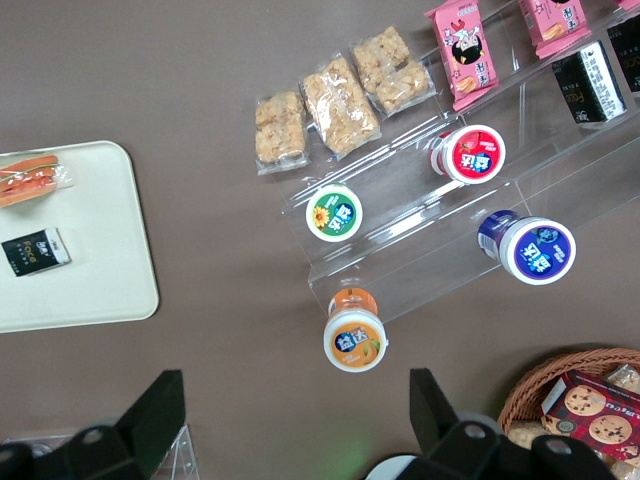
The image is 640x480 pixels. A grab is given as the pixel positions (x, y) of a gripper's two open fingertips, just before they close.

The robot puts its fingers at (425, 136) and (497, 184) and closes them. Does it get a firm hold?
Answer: No

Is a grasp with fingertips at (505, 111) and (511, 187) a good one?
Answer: No

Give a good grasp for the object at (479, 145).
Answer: [[466, 122], [471, 187]]

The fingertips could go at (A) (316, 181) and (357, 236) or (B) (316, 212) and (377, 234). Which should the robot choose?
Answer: A

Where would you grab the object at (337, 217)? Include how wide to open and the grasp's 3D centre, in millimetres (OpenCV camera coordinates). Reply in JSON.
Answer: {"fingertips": [[300, 203], [370, 218]], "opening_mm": 76, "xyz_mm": [11, -31, 405]}

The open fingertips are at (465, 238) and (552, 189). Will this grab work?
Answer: No

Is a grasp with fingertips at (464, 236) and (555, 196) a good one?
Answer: No

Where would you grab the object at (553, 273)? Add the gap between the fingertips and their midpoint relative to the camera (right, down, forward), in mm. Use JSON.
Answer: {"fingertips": [[504, 283], [546, 207]], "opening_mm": 75, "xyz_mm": [178, 5, 340]}

